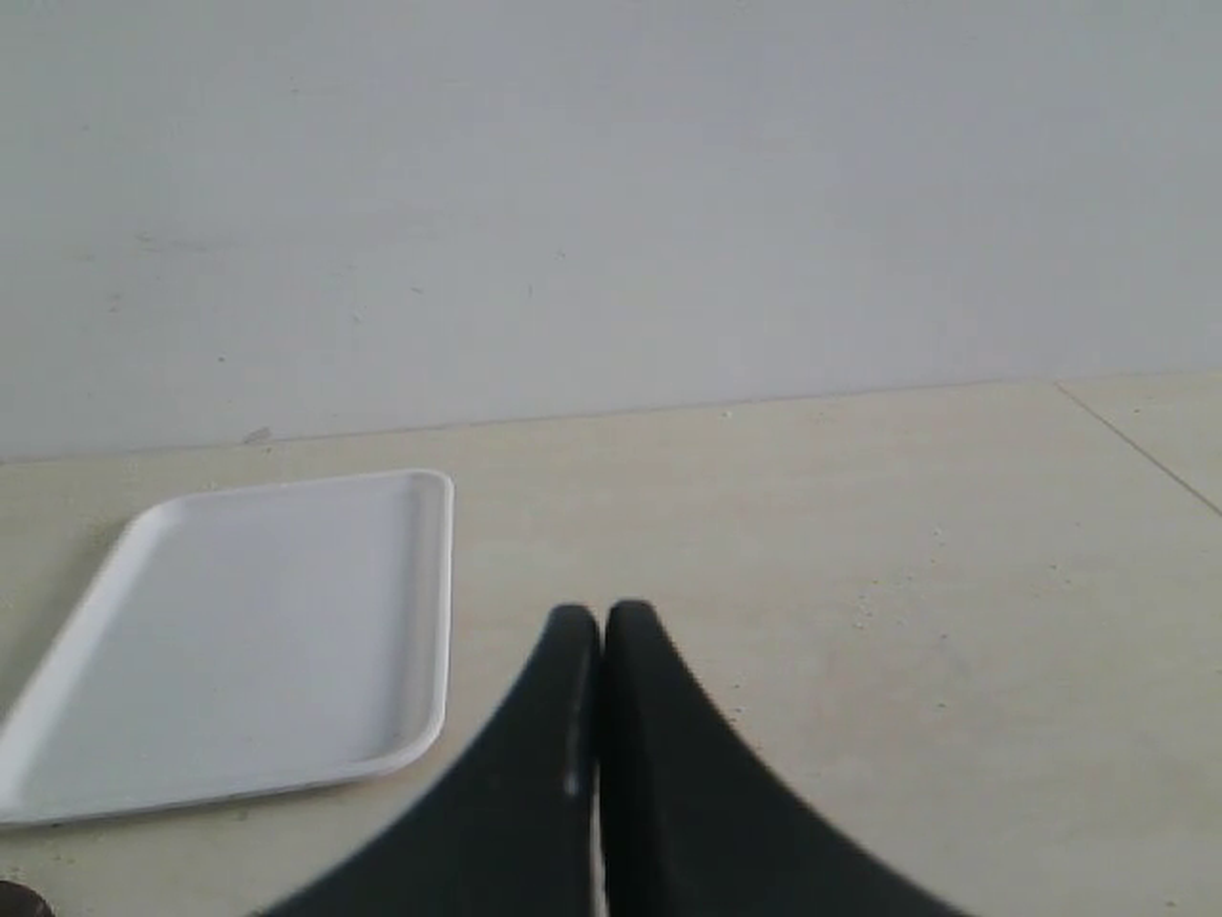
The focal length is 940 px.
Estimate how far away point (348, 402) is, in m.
0.682
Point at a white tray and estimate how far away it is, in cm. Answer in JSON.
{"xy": [252, 648], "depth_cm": 46.9}
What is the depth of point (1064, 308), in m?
0.679
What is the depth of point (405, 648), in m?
0.461
